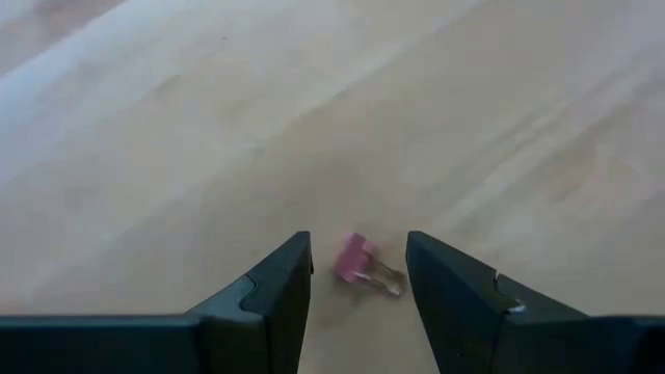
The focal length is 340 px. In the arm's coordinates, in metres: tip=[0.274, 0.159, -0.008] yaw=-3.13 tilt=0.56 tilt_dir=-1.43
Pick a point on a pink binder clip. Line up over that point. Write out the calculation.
Pink binder clip: at (355, 260)
Spot straight below the gripper: (365, 249)
Error right in the picture ≈ -0.004 m
Error up in the picture ≈ -0.004 m
Picture right, in the arm's axes = (cos(yaw), sin(yaw)) = (cos(-3.13), sin(-3.13)) = (-1.000, -0.012)
Picture up, in the arm's axes = (-sin(yaw), cos(yaw)) = (0.012, -1.000)
Move = error right · picture right + error up · picture up = -0.004 · (-1.000, -0.012) + (-0.004) · (0.012, -1.000) = (0.004, 0.004) m
New position = tip + move = (0.274, 0.159) + (0.004, 0.004) = (0.278, 0.163) m
Length of the move = √(0.004² + 0.004²) = 0.006 m
Lined up already (within 0.02 m)? 0.006 < 0.02, so yes
